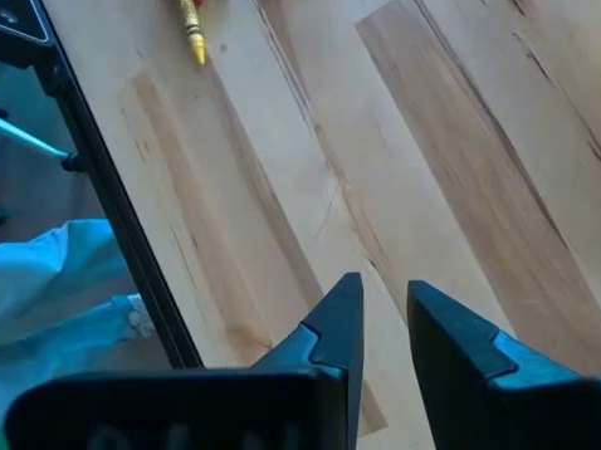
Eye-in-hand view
| jaw alignment to the yellow crayon | Left: 0.109 metres, up: 0.077 metres |
